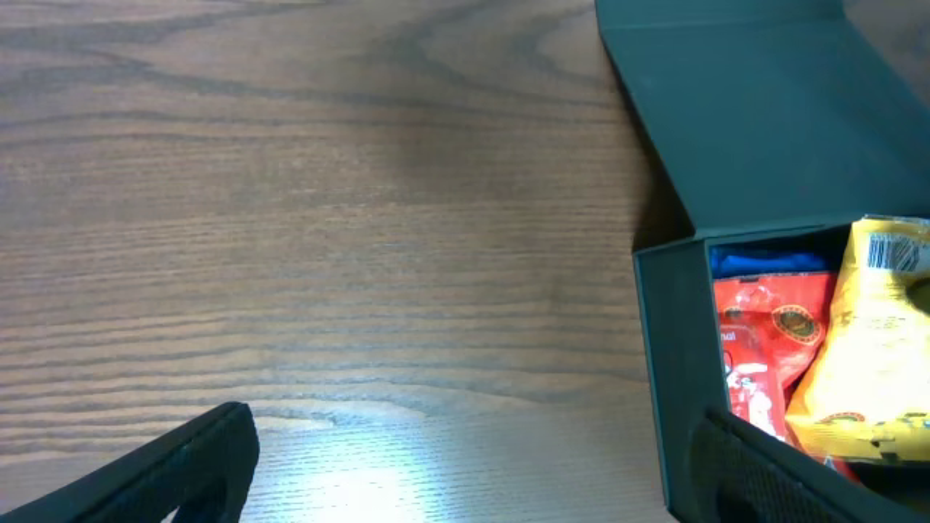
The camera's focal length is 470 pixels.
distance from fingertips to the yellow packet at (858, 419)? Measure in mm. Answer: 310
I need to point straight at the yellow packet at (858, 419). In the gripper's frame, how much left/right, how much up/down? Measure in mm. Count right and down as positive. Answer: 238, 139
